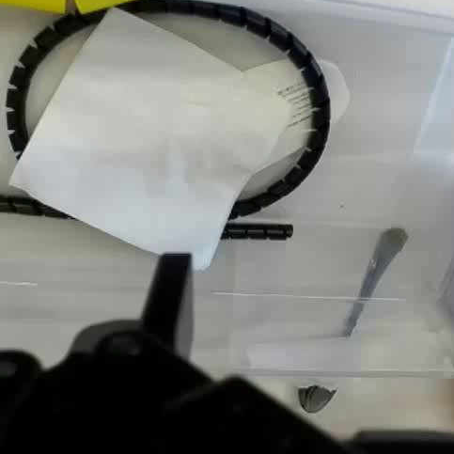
the paper at <159, 129> breadth	12.1 cm
